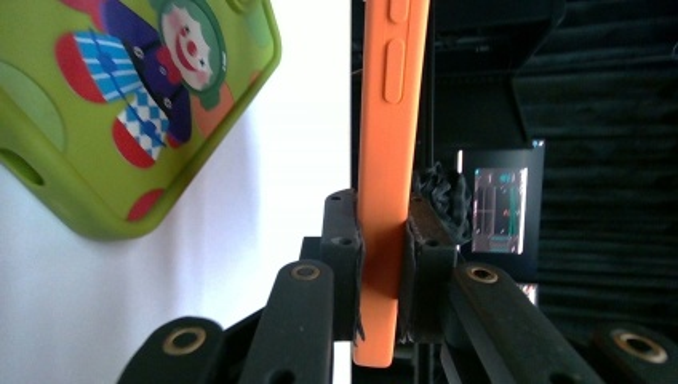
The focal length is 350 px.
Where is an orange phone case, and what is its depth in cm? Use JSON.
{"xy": [397, 18], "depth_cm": 7.0}
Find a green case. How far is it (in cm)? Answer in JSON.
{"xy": [135, 76], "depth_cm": 10.9}
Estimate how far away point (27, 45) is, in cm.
8.0
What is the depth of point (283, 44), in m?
0.241
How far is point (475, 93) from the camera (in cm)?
127.6
